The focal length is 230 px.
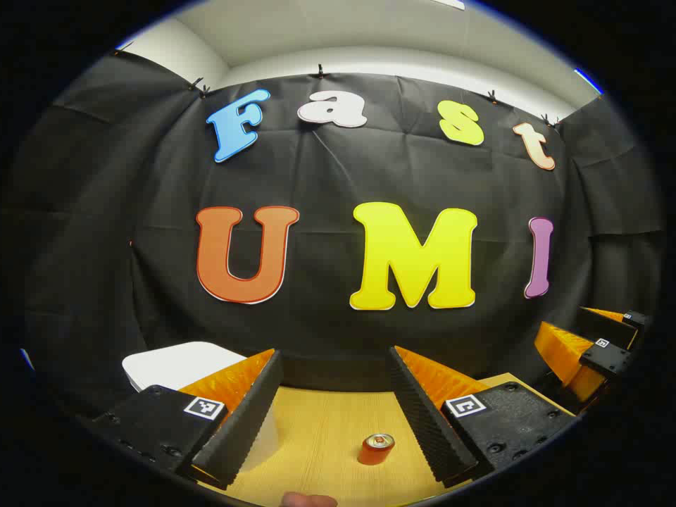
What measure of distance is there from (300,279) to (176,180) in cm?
55.6

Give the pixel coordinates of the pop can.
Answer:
[376, 448]

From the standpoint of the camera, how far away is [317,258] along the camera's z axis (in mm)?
559

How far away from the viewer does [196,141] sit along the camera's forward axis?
1.932 feet

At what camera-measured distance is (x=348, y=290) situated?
54.8cm

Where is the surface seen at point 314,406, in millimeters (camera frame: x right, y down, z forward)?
(-69, 497, 503)

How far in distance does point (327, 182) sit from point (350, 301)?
362mm

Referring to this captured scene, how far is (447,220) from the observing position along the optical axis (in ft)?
1.81

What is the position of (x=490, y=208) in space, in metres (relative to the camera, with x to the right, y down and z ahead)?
(0.460, -0.158, 0.557)

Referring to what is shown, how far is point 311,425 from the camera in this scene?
411 mm

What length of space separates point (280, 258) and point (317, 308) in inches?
6.89

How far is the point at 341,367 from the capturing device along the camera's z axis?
1.802 ft

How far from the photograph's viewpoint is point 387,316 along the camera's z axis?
1.775 ft

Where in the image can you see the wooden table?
[319,436]

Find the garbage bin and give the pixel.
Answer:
[182, 364]

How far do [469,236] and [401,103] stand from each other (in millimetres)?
588

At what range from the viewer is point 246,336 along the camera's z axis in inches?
21.30
